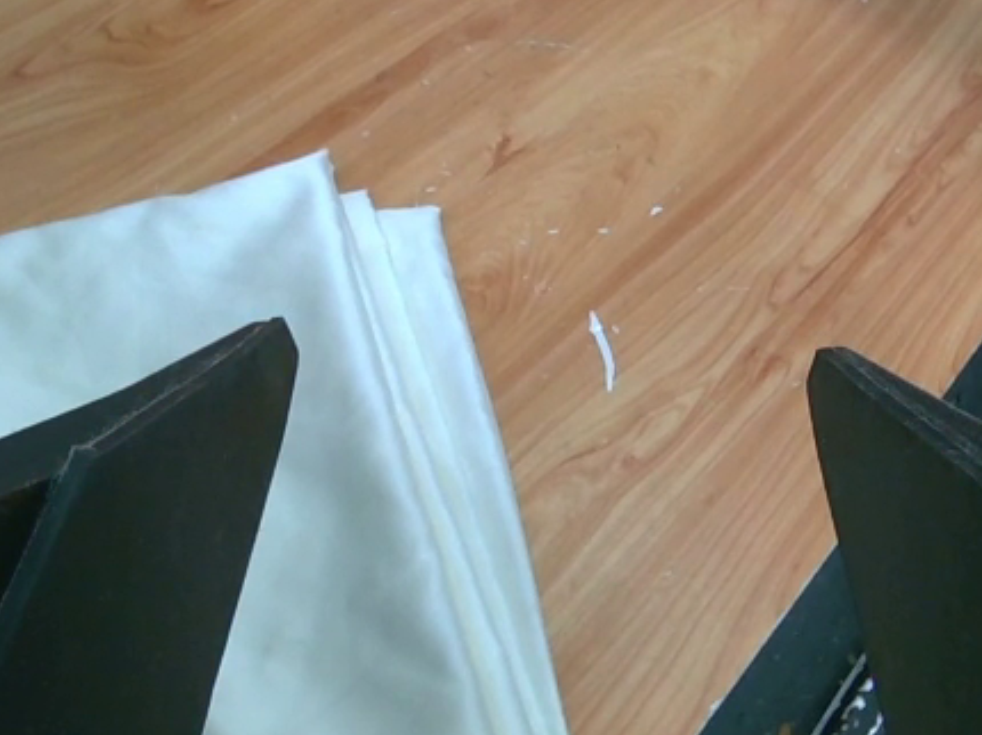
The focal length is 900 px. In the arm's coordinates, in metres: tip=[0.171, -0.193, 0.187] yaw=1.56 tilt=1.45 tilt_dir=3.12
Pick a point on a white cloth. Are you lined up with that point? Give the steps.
White cloth: at (389, 647)
Going straight down, the gripper lands at: (498, 576)
Error right in the picture ≈ -0.032 m
Error up in the picture ≈ -0.024 m
Picture right, in the arm's axes = (cos(yaw), sin(yaw)) = (cos(1.56), sin(1.56)) = (0.011, 1.000)
Picture up, in the arm's axes = (-sin(yaw), cos(yaw)) = (-1.000, 0.011)
Move = error right × picture right + error up × picture up = -0.032 × (0.011, 1.000) + (-0.024) × (-1.000, 0.011) = (0.024, -0.032) m
Goal = tip + move = (0.171, -0.193) + (0.024, -0.032) = (0.195, -0.225) m
Distance to move = √(0.024² + (-0.032)²) = 0.040 m
Lined up (within 0.02 m)? 0.040 ≥ 0.02, so no
